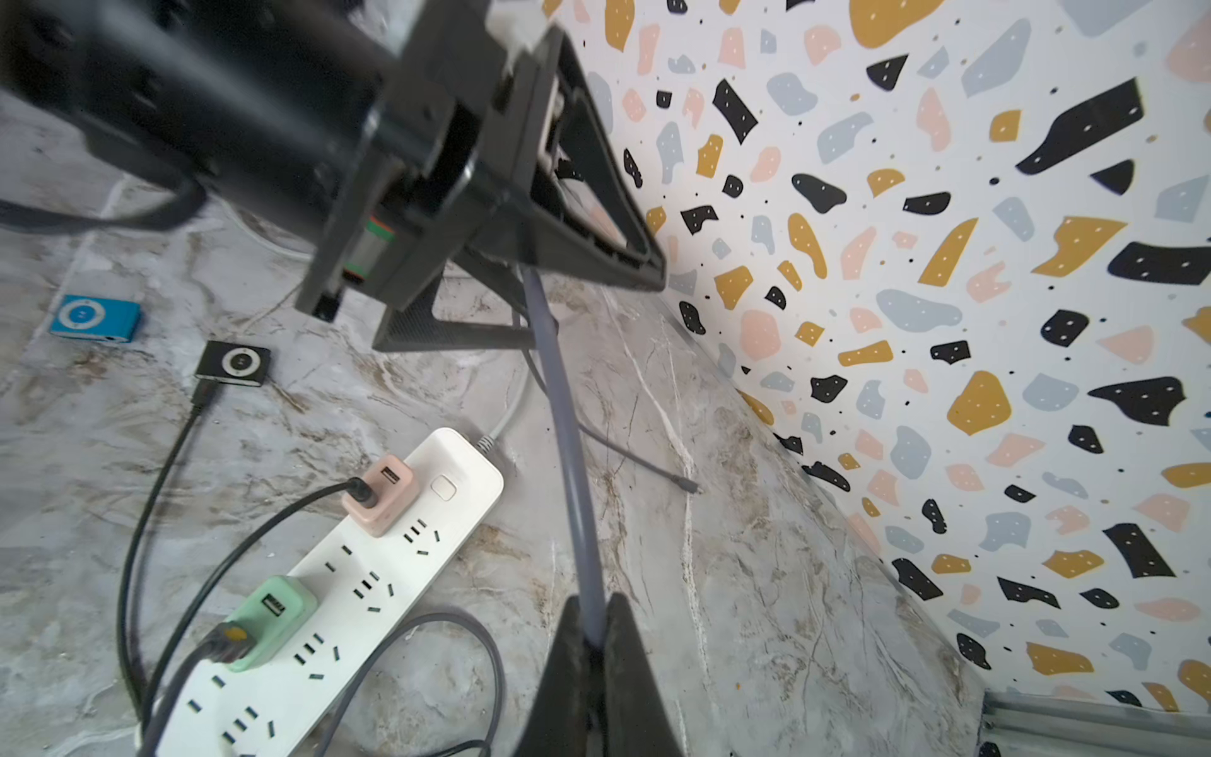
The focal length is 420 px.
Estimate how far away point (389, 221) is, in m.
0.108
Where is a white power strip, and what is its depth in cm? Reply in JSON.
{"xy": [254, 711], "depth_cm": 24.3}
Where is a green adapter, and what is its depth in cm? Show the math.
Location: (284, 603)
Edges: (242, 603), (283, 643)
Apparent span = sqrt((283 - 242)^2 + (643 - 603)^2) = 57 px
Physical span ≈ 3.0 cm
Distance = focal length * physical span / apparent span = 420 * 3.0 / 57 = 22.1 cm
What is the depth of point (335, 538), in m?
0.290
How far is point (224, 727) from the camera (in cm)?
23.6
